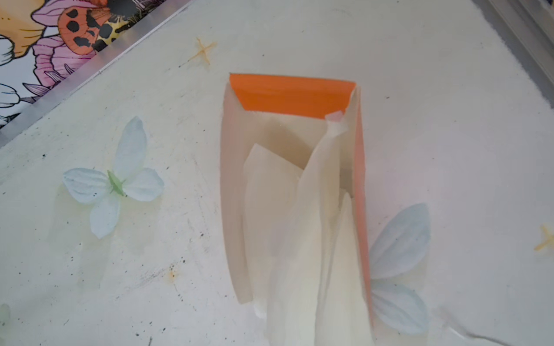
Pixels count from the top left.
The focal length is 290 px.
[request] Kindly provide the distance between the point at x=370, y=196 and the point at x=420, y=274.
[A] 6.3 centimetres [B] 3.1 centimetres [C] 12.6 centimetres
[reply] A
[request] Which would the camera see as farther away: the point at x=478, y=312 or the point at x=165, y=45?
[A] the point at x=478, y=312 [B] the point at x=165, y=45
[reply] B
[request] Estimate the distance between the camera and the point at x=155, y=304.
[A] 4.7 centimetres [B] 14.2 centimetres [C] 8.2 centimetres [D] 24.5 centimetres
[reply] D
